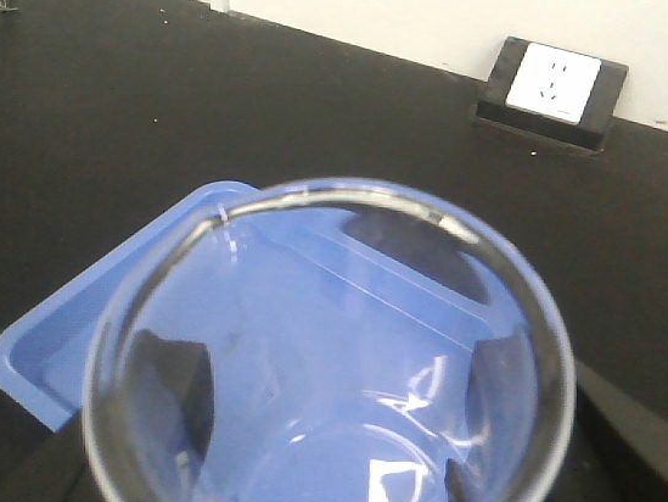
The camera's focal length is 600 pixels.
Guess how far the surface at x=331, y=11 is from the lens.
[a] 198 mm
[b] 831 mm
[c] 406 mm
b
Guess how far the surface at x=432, y=427 is from the lens.
[a] 117 mm
[b] 73 mm
a
Guess how far the surface at x=651, y=452 is from the lens.
[a] 49 mm
[b] 125 mm
[c] 79 mm
c
Guess how far the surface at x=567, y=117 is from the lens.
[a] 451 mm
[b] 1028 mm
[c] 299 mm
[d] 681 mm
d
Guess how far the surface at x=664, y=81 is from the lens.
[a] 1433 mm
[b] 686 mm
b
Guess how far the surface at x=26, y=250 is from the lens.
[a] 292 mm
[b] 1023 mm
[c] 547 mm
[d] 156 mm
c
Any idea how far the surface at x=567, y=117 is from the surface at x=617, y=205?
[a] 124 mm
[b] 35 mm
[c] 81 mm
[d] 53 mm
a
What's the camera depth reading for the surface at x=617, y=205?
[a] 337 mm
[b] 620 mm
b
